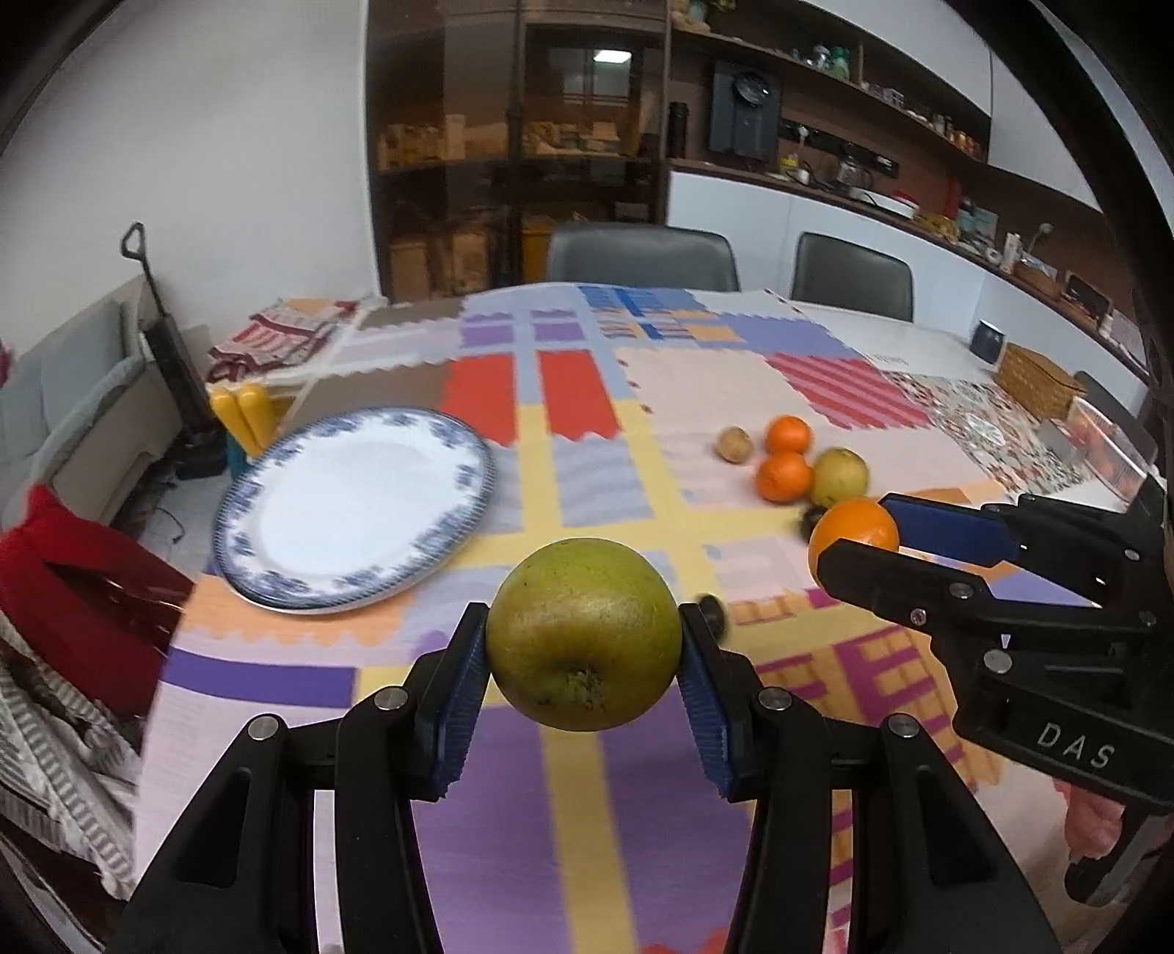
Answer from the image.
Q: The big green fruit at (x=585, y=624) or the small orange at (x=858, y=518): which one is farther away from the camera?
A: the small orange
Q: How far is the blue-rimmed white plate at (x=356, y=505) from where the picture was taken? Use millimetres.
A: 288 mm
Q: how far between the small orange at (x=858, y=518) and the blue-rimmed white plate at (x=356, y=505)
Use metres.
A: 0.295 m
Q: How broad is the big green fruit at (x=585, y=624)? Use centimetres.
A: 4.6 cm
